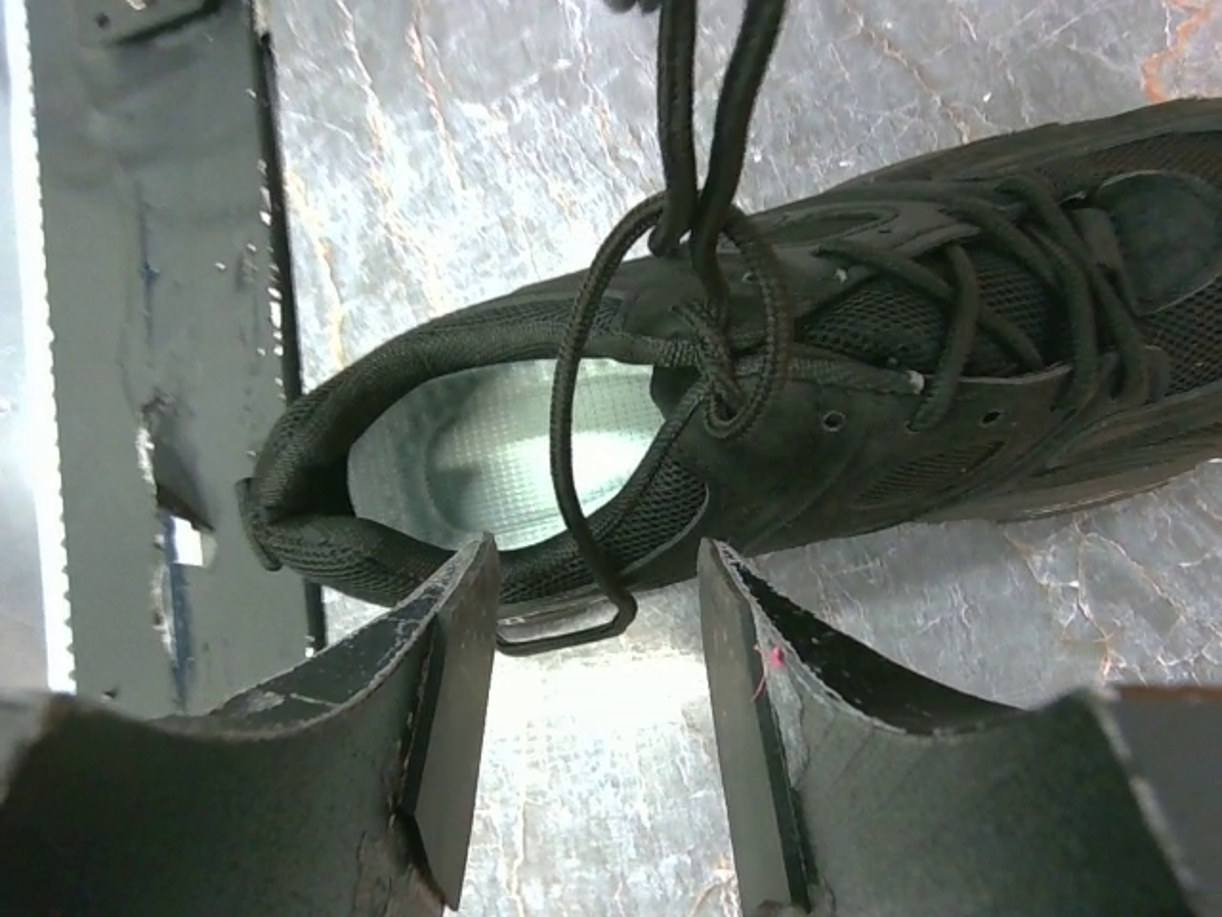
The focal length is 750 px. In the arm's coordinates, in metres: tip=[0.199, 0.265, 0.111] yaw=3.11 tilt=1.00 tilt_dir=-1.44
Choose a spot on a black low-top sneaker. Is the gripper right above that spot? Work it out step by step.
Black low-top sneaker: pixel (965, 333)
Spot straight below the gripper: (608, 563)
Offset right in the picture ≈ 0.069 m
Offset up in the picture ≈ 0.040 m
Picture right, in the arm's axes = (cos(yaw), sin(yaw)) = (cos(3.11), sin(3.11)) = (-1.000, 0.032)
Picture up, in the arm's axes = (-sin(yaw), cos(yaw)) = (-0.032, -1.000)
Move = offset right × picture right + offset up × picture up = 0.069 × (-1.000, 0.032) + 0.040 × (-0.032, -1.000) = (-0.070, -0.038) m
Target = tip + move = (0.199, 0.265) + (-0.070, -0.038) = (0.129, 0.227) m
Length of the move = √((-0.070)² + (-0.038)²) = 0.080 m
Lined up (within 0.02 m)? 0.080 ≥ 0.02, so no
